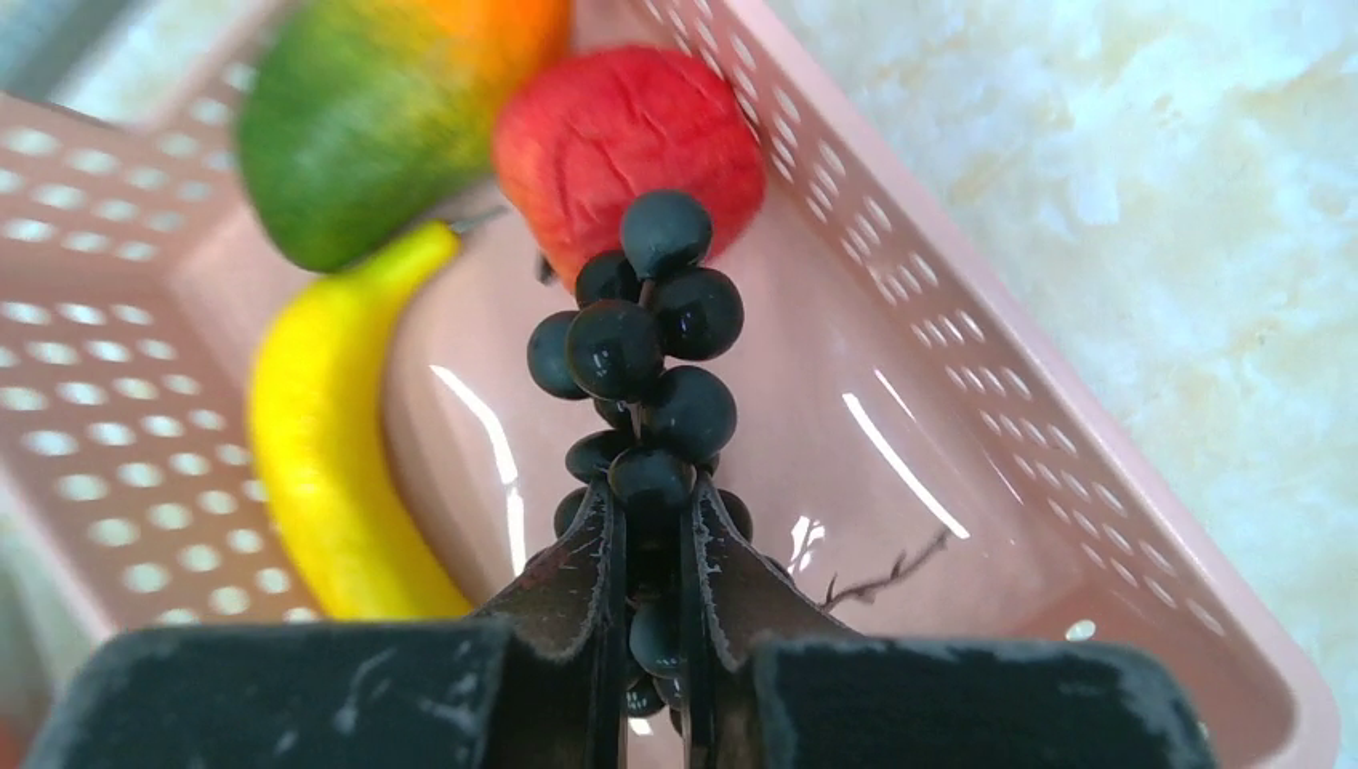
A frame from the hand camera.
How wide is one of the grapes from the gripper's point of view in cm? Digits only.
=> 1.7
